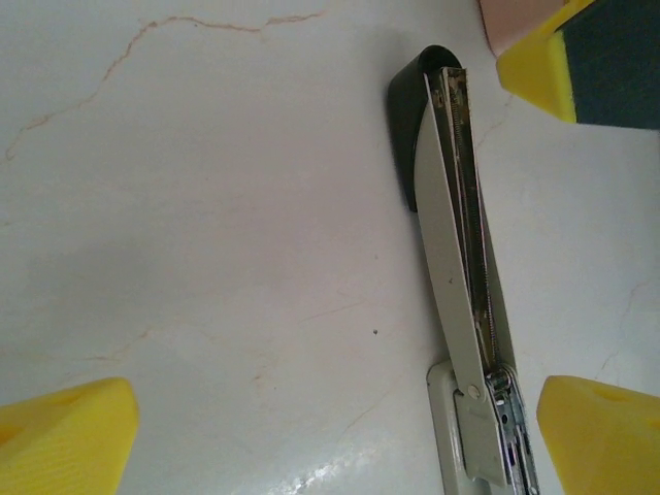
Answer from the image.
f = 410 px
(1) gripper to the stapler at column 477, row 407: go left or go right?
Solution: right
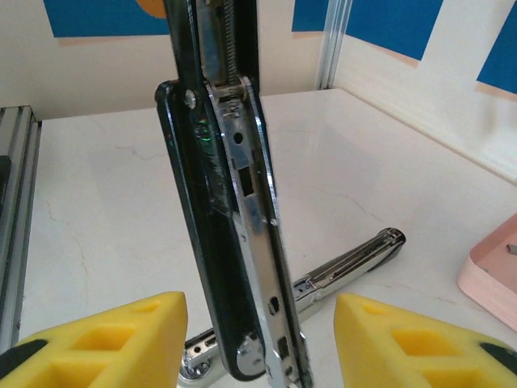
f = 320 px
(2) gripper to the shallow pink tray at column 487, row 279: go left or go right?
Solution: right
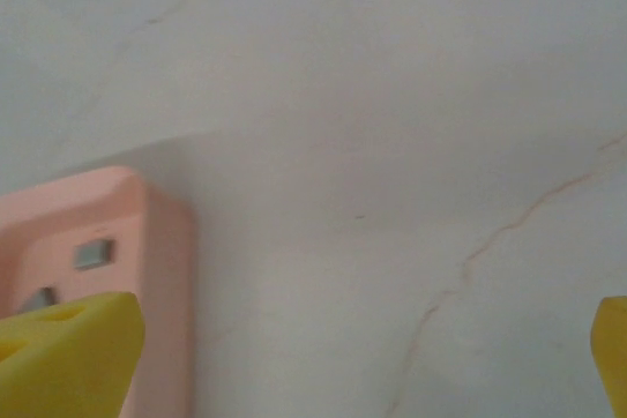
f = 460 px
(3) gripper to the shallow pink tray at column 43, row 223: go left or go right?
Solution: left
